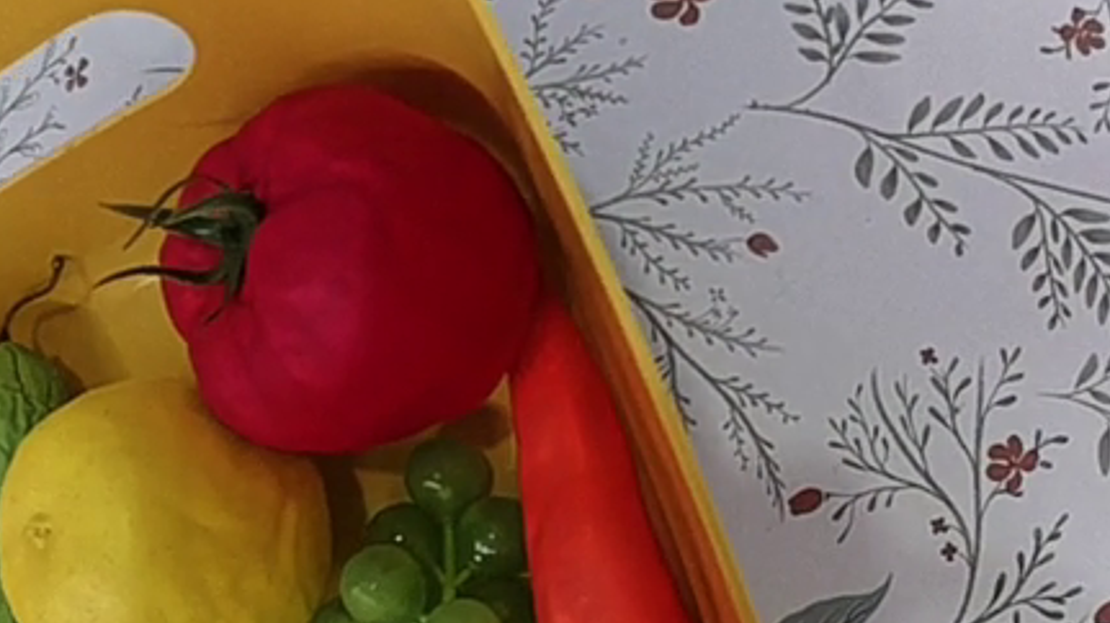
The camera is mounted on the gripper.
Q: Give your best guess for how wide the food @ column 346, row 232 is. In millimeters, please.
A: Approximately 70 millimeters
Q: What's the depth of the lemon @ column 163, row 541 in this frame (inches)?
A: Approximately 6.0 inches
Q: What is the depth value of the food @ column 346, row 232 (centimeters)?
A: Approximately 14.4 centimeters
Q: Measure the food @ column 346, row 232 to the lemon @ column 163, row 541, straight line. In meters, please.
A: Approximately 0.069 meters
